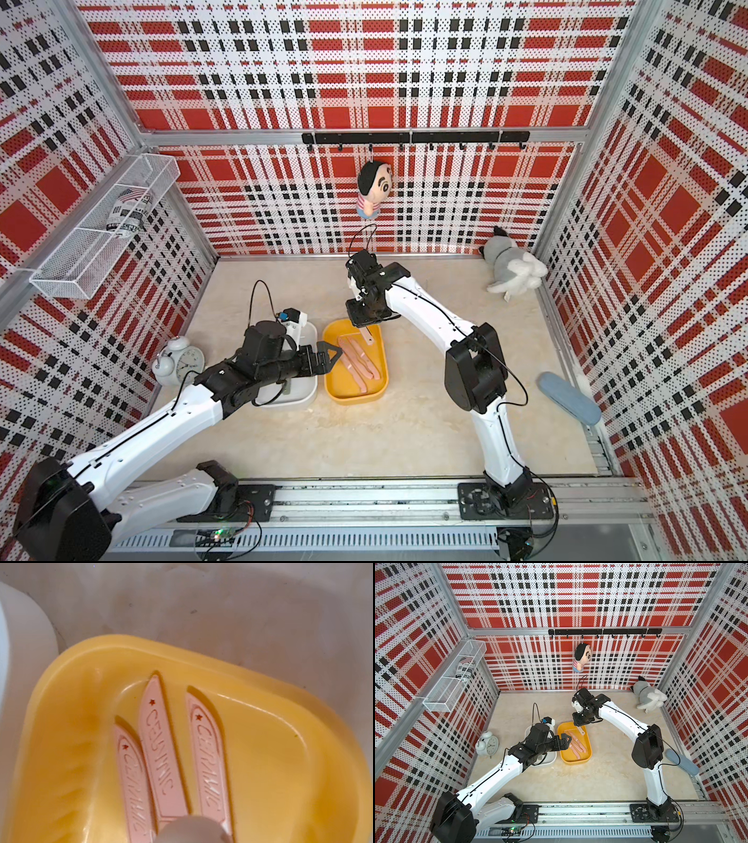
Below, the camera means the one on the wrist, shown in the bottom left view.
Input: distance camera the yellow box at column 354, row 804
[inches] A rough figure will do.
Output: 6 in.
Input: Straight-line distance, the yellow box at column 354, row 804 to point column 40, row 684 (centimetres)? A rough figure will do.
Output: 16 cm.
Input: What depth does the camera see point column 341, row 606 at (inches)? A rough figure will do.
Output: 8 in.
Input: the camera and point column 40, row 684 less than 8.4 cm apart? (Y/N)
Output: N.
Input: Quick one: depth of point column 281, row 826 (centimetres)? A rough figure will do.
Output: 21 cm.
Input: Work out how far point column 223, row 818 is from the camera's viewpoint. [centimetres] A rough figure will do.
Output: 22 cm.
